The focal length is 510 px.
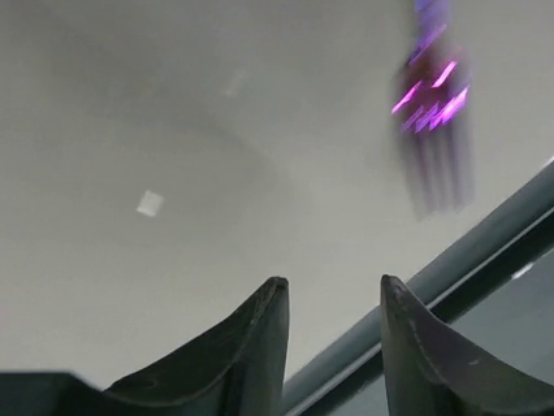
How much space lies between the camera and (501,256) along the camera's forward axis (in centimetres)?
24.1

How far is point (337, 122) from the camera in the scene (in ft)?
0.63

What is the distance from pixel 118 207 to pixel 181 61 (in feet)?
0.22

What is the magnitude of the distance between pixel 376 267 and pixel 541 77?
0.351 feet

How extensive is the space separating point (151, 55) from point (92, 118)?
3.3 centimetres

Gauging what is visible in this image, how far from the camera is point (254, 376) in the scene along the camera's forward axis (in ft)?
0.32

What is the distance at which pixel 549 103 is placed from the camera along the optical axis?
7.51 inches

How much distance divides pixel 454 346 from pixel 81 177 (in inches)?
6.22

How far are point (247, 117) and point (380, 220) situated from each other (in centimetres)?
7.4

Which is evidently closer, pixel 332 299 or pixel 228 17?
pixel 228 17

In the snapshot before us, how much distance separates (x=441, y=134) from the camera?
196mm

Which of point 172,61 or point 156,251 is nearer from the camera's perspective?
point 172,61

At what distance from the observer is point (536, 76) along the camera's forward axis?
0.602ft

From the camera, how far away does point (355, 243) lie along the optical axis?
22.6 centimetres

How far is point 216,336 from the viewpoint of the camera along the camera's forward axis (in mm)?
99

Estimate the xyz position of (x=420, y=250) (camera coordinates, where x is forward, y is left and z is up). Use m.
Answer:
(0.231, -0.067, -0.020)

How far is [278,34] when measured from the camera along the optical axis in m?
0.17

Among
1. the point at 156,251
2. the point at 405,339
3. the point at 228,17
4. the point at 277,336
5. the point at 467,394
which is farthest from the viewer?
the point at 156,251

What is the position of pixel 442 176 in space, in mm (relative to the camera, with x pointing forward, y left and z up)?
(208, -70, 13)

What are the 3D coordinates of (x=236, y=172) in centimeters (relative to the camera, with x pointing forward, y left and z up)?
(20.2, 1.6, 1.4)

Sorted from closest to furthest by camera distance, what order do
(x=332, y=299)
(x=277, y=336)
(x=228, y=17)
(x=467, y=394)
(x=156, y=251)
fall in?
1. (x=467, y=394)
2. (x=277, y=336)
3. (x=228, y=17)
4. (x=156, y=251)
5. (x=332, y=299)

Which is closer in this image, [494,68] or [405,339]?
[405,339]

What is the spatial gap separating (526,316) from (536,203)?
0.233 ft
